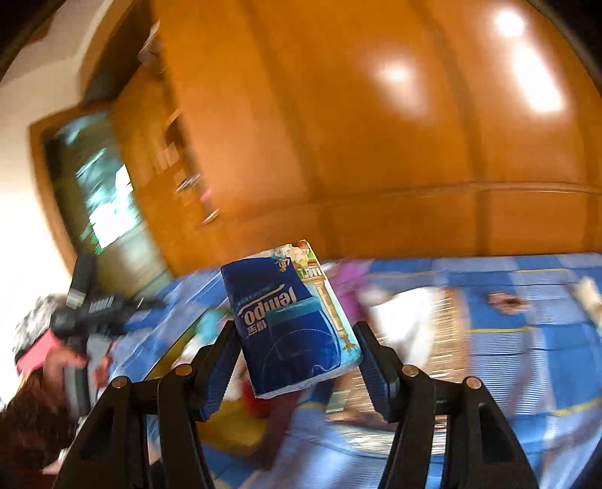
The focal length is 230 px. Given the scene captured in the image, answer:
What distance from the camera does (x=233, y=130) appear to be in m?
0.547

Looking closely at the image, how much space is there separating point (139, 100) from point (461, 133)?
1.877 m

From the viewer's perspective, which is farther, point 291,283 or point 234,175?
point 234,175

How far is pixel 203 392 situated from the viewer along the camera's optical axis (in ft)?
0.238

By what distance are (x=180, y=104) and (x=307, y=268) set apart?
2.600 ft

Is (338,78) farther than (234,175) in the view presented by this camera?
No

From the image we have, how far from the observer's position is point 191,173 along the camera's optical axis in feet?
4.021

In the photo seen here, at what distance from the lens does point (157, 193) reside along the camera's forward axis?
145.0 centimetres

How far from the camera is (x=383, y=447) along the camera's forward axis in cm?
16.1

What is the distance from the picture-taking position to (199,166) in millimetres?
673

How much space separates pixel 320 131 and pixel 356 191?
0.527 ft

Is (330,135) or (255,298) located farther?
(330,135)

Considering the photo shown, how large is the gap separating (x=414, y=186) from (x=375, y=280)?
0.718ft

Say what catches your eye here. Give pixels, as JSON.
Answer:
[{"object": "bed", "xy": [526, 320]}]

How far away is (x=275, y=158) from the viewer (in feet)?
1.786

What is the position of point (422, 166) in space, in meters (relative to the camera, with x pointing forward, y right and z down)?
(0.394, 0.259, -0.197)

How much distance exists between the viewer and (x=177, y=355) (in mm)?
389

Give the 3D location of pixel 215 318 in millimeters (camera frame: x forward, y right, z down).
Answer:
(435, -160, 111)
